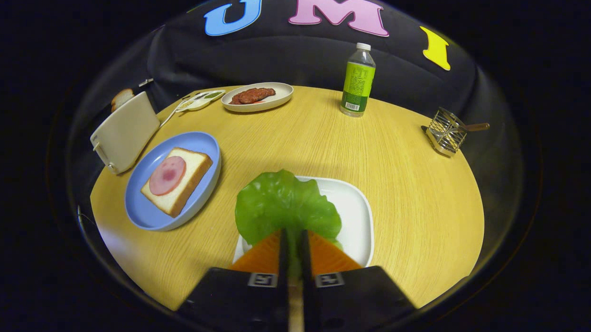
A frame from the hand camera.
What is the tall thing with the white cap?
A bottle with a green label.

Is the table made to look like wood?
Yes, it has wood grain.

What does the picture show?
A gripper holds lettuce over a white plate on a wooden table, with a sandwich in progress, a toaster, a bottle and other food items around it.

How far is the white tray at (x=356, y=209) to the bread at (x=179, y=181)?
22.9 centimetres

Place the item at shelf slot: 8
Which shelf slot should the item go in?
The item should go in shelf slot 8.

Does the bread at (x=179, y=181) appear deeper in the image than the leafy greens at (x=285, y=207)?
yes

